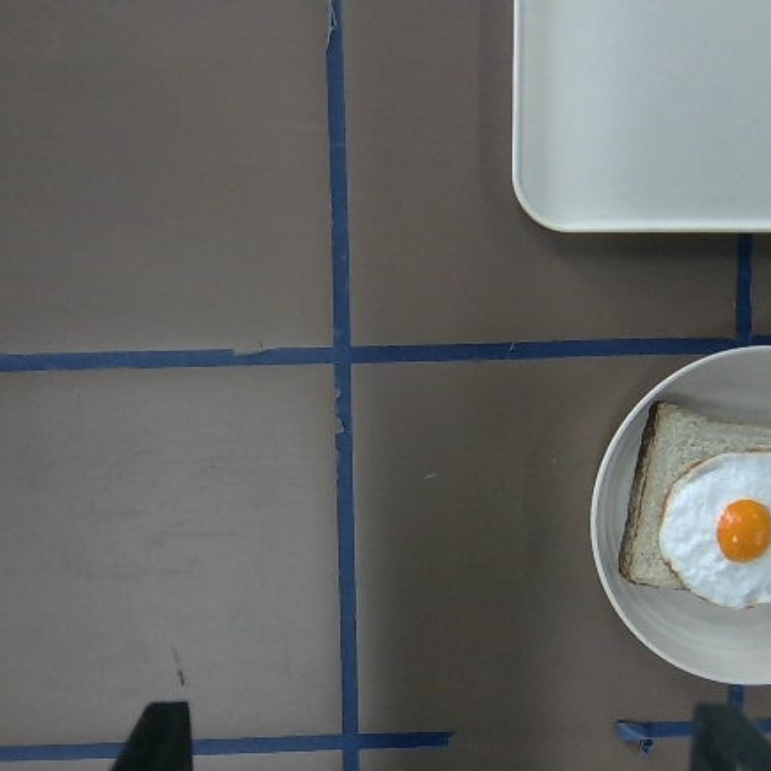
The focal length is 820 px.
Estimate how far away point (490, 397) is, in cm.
49.1
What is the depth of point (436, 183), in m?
0.479
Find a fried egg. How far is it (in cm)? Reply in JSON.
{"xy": [739, 521], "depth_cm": 46.8}
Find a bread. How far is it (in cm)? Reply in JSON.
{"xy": [679, 438], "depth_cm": 47.4}
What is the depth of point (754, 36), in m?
0.475
